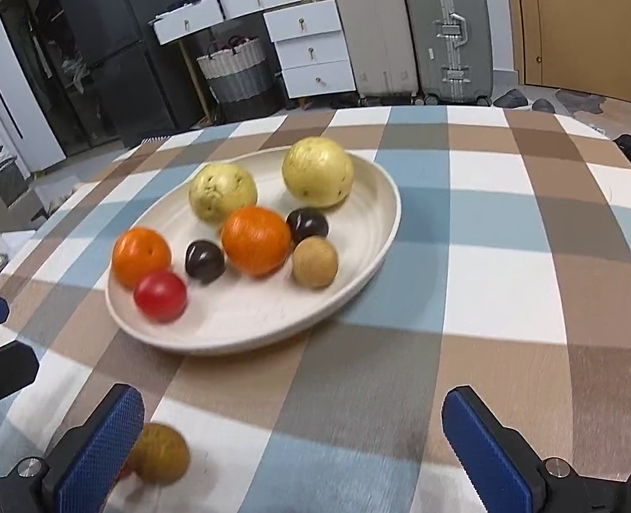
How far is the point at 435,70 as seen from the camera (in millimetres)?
1462

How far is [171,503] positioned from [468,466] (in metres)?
0.125

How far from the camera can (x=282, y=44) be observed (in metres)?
1.591

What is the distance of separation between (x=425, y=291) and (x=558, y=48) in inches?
90.34

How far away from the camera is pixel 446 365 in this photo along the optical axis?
0.503 ft

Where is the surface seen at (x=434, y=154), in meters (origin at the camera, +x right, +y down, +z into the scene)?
(0.104, -0.090, 0.298)

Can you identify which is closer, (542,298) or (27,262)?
(542,298)

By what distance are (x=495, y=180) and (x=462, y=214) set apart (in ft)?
0.188

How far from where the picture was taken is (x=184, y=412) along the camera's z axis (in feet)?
0.530

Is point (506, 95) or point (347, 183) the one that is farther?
point (506, 95)

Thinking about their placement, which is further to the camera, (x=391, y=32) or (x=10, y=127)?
(x=10, y=127)

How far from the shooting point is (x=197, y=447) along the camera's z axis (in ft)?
0.476

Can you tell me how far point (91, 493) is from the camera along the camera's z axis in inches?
2.38

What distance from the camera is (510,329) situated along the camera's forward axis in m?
0.158

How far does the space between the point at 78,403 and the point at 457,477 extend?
0.215m

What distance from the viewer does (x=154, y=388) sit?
177 mm

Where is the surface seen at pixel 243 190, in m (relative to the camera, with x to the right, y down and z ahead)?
(-0.049, -0.046, 0.246)
